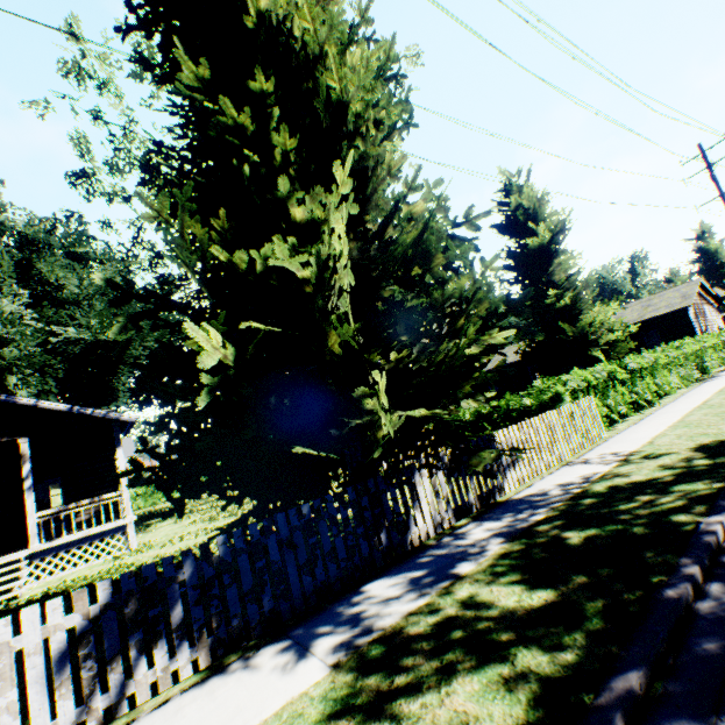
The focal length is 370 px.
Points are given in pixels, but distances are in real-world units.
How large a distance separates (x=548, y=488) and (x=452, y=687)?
17.2 feet

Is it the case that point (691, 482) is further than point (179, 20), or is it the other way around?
point (179, 20)

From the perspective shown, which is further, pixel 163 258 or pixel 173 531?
pixel 163 258

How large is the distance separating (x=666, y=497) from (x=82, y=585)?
12.7 meters

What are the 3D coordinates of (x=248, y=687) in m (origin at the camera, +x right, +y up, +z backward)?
(-1.06, -3.00, -3.46)

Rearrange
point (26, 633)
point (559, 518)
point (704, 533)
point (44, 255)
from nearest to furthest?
point (26, 633) < point (704, 533) < point (559, 518) < point (44, 255)

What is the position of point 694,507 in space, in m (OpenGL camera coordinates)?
(4.19, -1.84, -4.69)

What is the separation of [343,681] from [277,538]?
6.56ft

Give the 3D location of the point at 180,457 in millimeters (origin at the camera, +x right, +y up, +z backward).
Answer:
(-2673, -1402, -5495)

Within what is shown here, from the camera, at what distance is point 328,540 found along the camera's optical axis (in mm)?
5234

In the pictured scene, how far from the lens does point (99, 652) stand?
5.31 m

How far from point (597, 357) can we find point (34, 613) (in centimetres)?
3139

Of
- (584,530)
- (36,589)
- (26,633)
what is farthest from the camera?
(36,589)

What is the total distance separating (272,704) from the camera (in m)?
3.13

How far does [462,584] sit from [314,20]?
8.37m

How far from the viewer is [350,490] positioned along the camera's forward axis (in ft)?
18.5

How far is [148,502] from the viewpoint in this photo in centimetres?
3162

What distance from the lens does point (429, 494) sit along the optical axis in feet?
21.3

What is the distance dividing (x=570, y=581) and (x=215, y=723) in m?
3.49

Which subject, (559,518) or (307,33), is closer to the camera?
(559,518)

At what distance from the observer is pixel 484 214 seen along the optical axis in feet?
21.2

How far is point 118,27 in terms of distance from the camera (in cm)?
727

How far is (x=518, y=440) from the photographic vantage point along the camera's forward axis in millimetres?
8394
